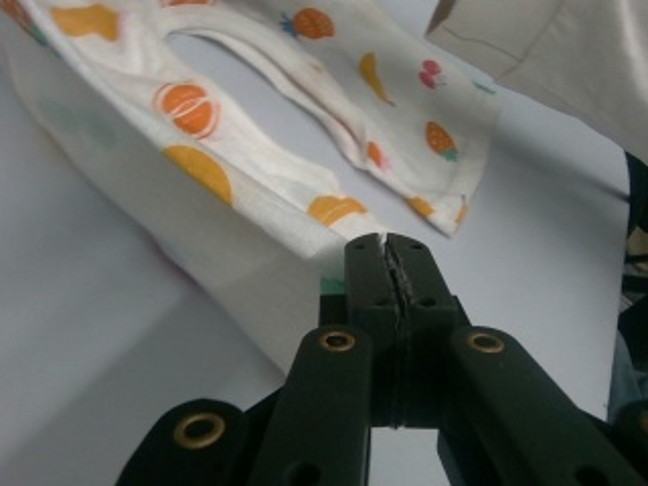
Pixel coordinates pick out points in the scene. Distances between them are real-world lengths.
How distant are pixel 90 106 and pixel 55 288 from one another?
6.1 cm

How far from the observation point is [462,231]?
234 mm

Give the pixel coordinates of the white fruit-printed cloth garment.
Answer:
(250, 193)

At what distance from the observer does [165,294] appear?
0.155 metres

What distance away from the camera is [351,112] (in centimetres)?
23.3

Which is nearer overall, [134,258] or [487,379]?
[487,379]

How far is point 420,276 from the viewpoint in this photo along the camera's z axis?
0.295 ft

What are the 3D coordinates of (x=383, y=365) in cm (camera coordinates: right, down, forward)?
(1.1, 2.3, 8.1)

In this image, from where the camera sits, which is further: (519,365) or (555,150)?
(555,150)

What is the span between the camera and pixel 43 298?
140mm

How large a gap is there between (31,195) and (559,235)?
272mm

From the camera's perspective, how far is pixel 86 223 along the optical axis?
157 millimetres

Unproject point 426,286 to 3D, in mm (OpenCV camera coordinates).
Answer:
(20, 9, 86)

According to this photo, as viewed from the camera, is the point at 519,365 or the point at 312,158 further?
the point at 312,158

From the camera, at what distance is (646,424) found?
55mm

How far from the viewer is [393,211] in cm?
22.0

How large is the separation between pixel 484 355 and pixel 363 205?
15.0cm

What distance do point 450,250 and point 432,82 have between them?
5.41 inches
